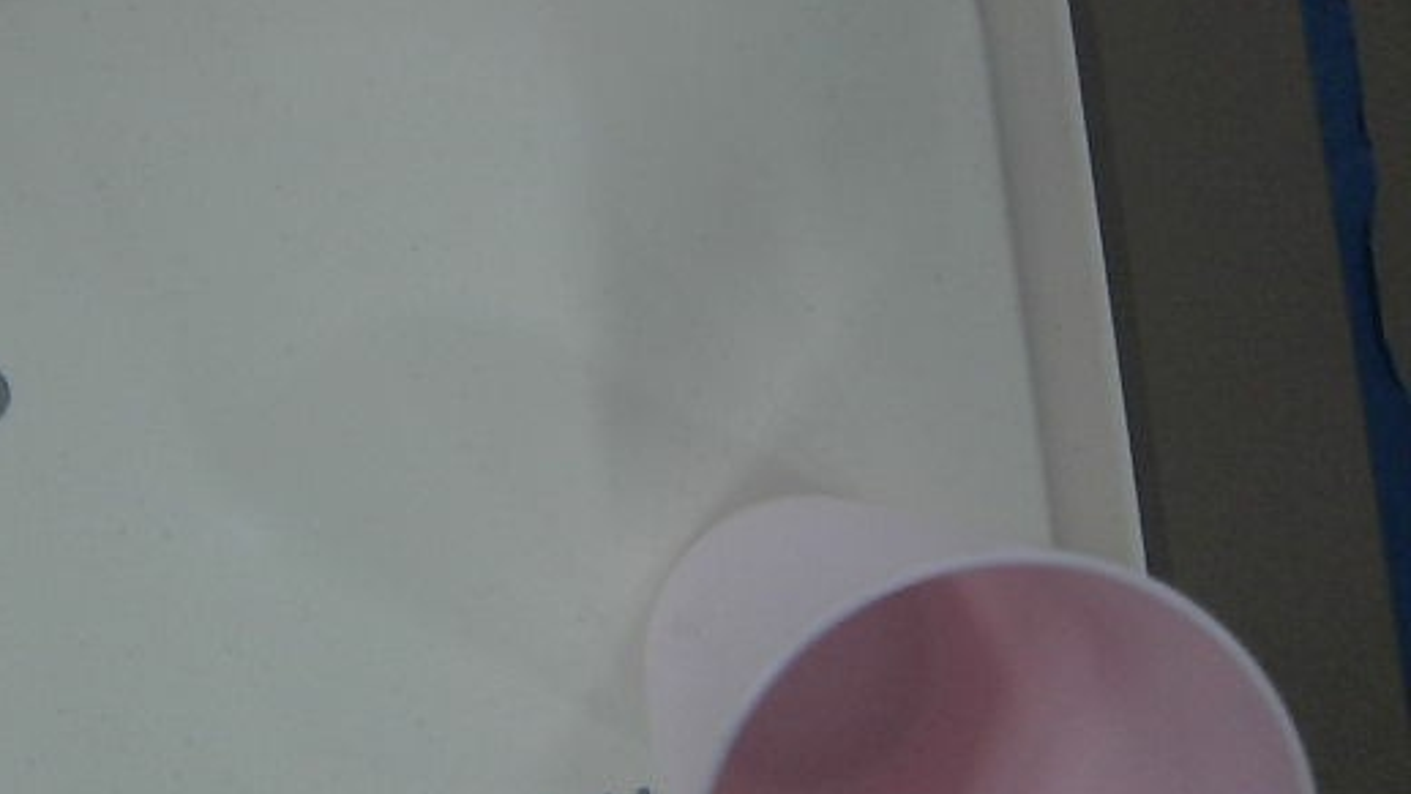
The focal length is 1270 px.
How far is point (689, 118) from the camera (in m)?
0.227
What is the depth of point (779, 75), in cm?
22.9
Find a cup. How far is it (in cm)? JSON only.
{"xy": [910, 713], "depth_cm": 22.4}
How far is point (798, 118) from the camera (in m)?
0.229
